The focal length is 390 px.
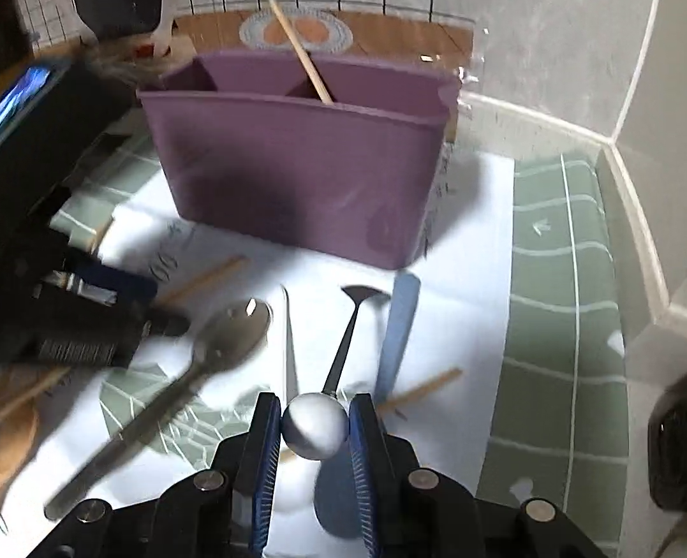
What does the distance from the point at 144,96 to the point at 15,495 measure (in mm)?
246

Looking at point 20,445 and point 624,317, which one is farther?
point 624,317

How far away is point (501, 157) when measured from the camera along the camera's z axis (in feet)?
1.099

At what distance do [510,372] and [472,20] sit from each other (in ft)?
0.904

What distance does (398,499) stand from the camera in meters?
0.071

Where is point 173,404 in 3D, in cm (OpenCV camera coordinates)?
(-8.8, 6.5, 18.3)

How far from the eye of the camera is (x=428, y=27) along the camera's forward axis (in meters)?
0.282

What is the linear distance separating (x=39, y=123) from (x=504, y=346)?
9.32 inches

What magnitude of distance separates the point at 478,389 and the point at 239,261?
16.5cm

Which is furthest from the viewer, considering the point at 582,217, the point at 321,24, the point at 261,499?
the point at 321,24

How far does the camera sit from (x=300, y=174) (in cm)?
21.4

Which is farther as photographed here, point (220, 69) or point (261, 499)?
point (220, 69)

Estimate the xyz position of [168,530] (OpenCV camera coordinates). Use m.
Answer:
(-0.031, 0.045, 0.054)

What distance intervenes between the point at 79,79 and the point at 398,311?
0.194 meters

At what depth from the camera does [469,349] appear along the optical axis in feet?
0.688

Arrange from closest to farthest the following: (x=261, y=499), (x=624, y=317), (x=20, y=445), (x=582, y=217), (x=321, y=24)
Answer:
(x=261, y=499) < (x=20, y=445) < (x=624, y=317) < (x=582, y=217) < (x=321, y=24)

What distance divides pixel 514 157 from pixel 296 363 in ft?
0.905

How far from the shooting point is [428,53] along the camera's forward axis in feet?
0.983

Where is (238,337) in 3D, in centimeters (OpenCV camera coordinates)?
(-5.8, 3.2, 21.1)

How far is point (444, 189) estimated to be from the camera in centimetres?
30.4

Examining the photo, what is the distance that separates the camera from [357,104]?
0.245m

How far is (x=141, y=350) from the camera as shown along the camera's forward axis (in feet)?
0.667

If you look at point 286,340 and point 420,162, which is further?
point 286,340
